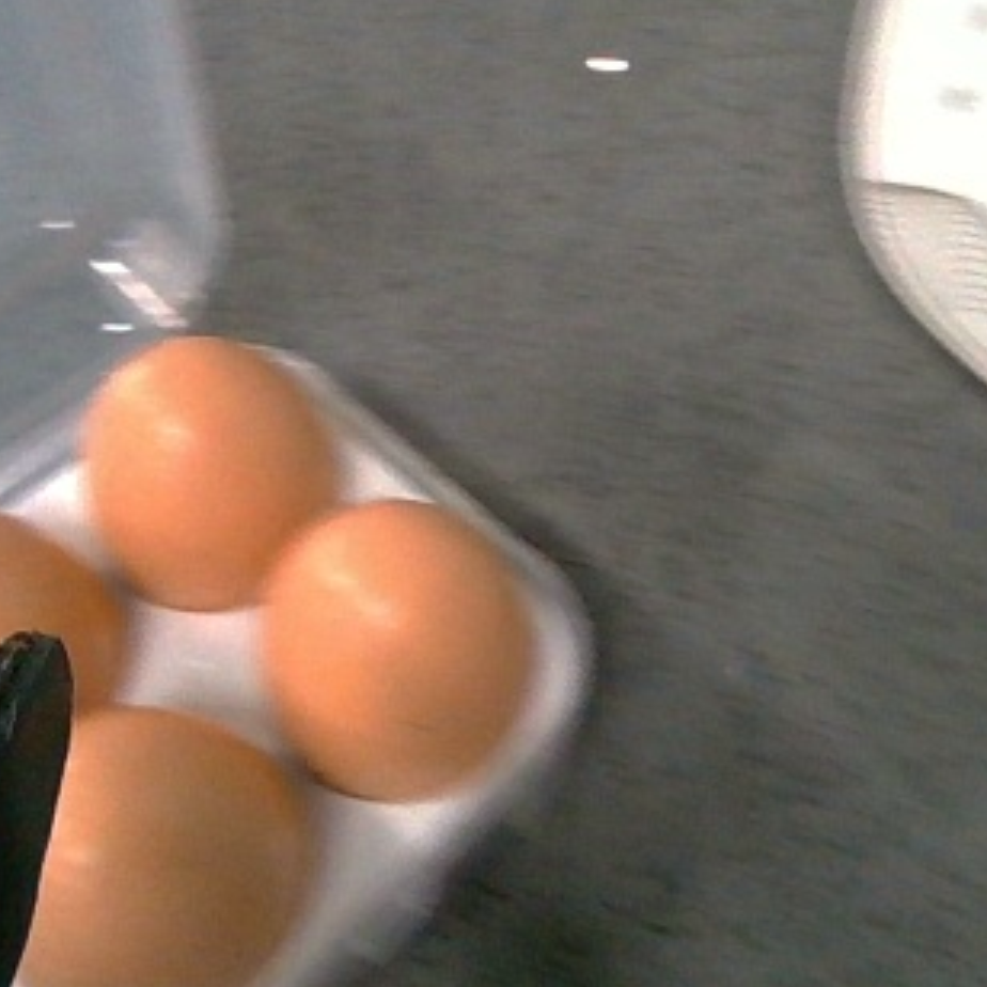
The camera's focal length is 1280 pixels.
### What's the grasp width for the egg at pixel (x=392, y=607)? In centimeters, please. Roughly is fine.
~4cm.

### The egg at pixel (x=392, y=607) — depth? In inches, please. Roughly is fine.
~7in.

